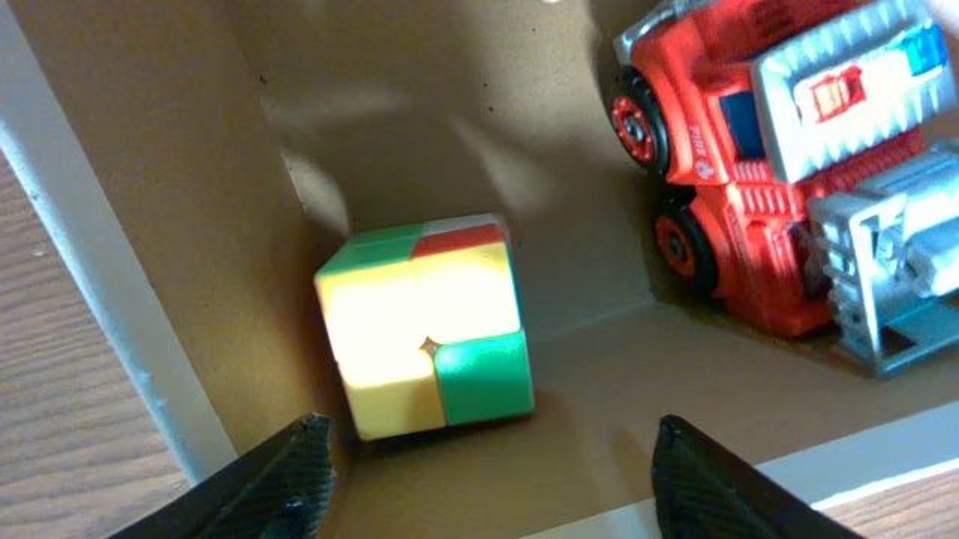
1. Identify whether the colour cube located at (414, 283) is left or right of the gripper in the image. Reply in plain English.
With the gripper as reference, the colour cube sits to the left.
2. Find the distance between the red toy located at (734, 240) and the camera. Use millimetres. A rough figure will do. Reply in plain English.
The camera depth at the red toy located at (734, 240) is 135mm.
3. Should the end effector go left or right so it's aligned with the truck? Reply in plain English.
To reach the truck, the hand has to go right.
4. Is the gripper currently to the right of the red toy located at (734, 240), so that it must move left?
No.
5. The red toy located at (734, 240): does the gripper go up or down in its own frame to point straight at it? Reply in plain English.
For pointing at the red toy located at (734, 240), the required vertical shift in gripper coordinates is up.
